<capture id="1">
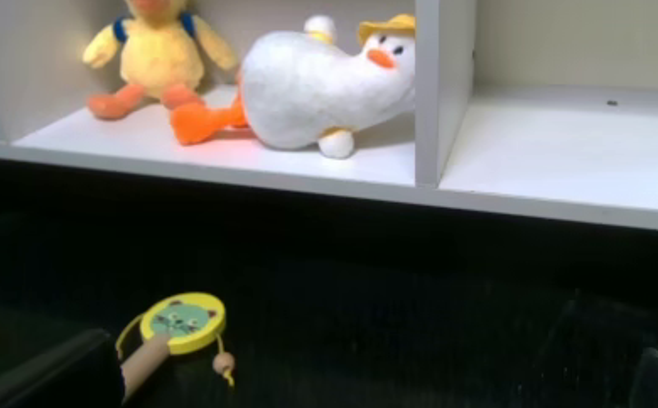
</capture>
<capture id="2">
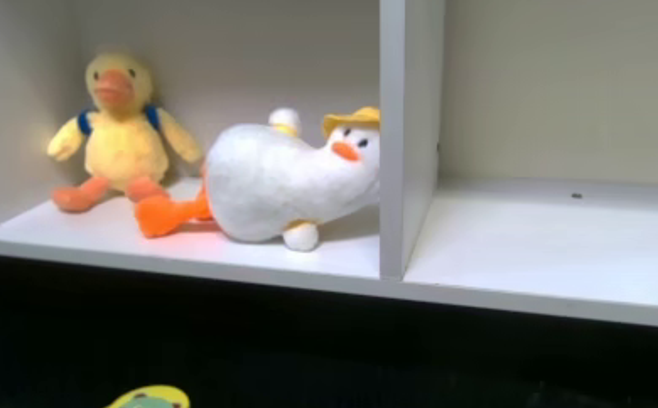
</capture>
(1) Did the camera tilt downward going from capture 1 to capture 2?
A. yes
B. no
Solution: B
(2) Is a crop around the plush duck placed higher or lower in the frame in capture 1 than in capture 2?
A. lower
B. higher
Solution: B
